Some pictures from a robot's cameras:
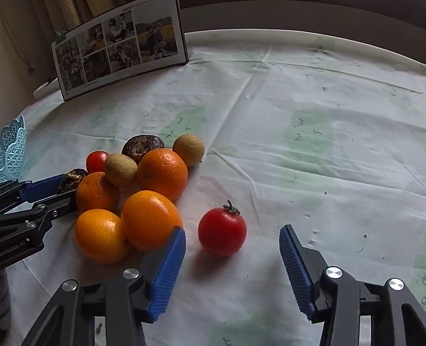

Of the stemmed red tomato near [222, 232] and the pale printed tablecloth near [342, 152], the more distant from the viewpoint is the pale printed tablecloth.
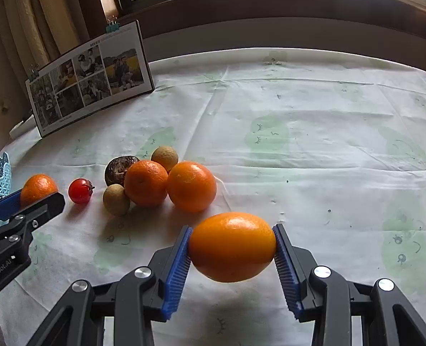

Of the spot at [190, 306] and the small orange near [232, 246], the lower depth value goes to the small orange near [232, 246].
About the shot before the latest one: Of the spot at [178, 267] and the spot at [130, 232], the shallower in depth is the spot at [178, 267].
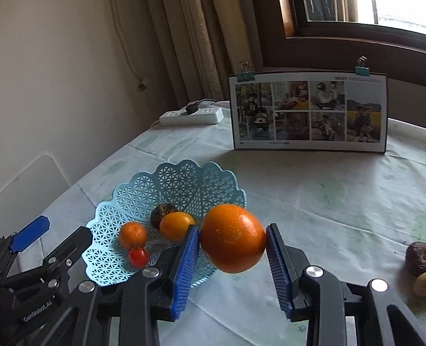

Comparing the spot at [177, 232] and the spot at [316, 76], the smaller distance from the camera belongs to the spot at [177, 232].
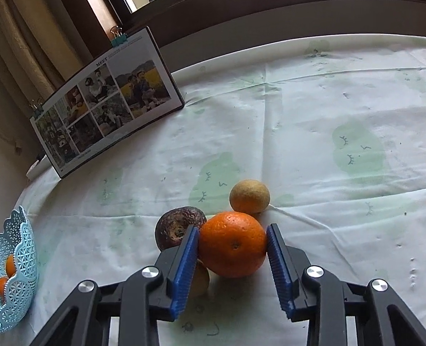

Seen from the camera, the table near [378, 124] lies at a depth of 6 inches.
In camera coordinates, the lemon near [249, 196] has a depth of 6 inches.
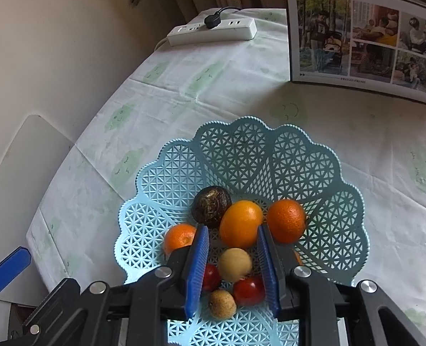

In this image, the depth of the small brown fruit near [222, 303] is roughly 6 inches.
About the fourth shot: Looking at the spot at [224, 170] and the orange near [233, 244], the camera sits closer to the orange near [233, 244].
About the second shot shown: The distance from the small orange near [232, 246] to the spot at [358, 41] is 29 inches.
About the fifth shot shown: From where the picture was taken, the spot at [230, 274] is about 7 inches away.
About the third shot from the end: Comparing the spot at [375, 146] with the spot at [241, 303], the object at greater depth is the spot at [375, 146].
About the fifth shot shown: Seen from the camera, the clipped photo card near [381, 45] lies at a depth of 7 inches.
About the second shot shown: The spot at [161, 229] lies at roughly 7 inches from the camera.
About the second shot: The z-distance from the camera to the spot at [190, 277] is 5 inches.
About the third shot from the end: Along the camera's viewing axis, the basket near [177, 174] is 13 inches out.
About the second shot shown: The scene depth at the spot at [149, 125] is 11 inches.
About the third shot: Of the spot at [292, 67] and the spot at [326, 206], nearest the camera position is the spot at [326, 206].
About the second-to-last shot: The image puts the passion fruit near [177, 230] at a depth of 6 inches.
